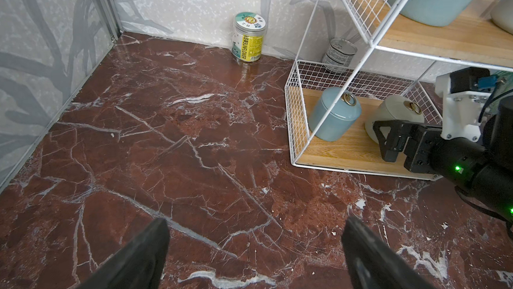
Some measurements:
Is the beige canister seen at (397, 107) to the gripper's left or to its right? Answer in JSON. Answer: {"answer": "right"}
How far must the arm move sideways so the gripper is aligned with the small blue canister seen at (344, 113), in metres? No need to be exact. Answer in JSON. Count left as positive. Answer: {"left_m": -0.16}
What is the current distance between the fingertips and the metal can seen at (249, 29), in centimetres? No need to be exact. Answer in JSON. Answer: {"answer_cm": 44}
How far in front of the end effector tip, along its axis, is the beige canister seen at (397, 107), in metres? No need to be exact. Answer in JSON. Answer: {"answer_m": 0.28}
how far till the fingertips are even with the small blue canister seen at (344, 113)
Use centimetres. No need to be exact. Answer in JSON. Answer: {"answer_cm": 24}
